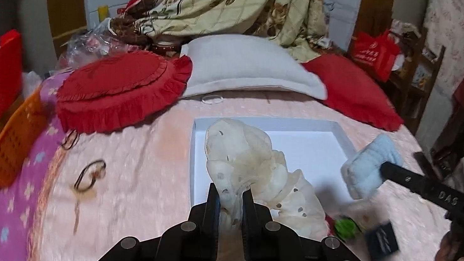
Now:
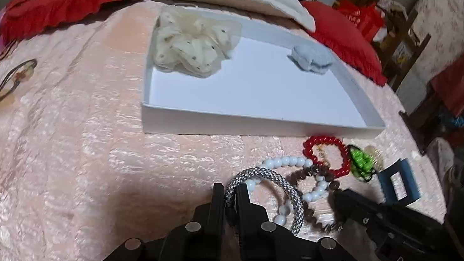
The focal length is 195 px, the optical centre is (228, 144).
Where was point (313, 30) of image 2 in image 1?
[324, 98]
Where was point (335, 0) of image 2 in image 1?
[352, 36]
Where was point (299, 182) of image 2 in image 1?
hidden
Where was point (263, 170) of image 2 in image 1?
hidden
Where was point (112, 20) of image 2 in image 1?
[157, 129]
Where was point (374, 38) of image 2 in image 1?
[393, 68]
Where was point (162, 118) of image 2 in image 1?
hidden
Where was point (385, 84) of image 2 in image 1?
[400, 126]
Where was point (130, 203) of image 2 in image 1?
out of view
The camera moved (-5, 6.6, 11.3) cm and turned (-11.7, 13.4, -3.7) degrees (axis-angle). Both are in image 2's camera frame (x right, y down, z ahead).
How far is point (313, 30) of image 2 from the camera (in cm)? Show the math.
Same point in image 1: (324, 98)
Lens distortion: too large to triangulate
Estimated depth ≈ 39.5 cm
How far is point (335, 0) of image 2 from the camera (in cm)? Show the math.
Same point in image 1: (352, 36)
Lens distortion: too large to triangulate
Estimated depth ≈ 92.0 cm
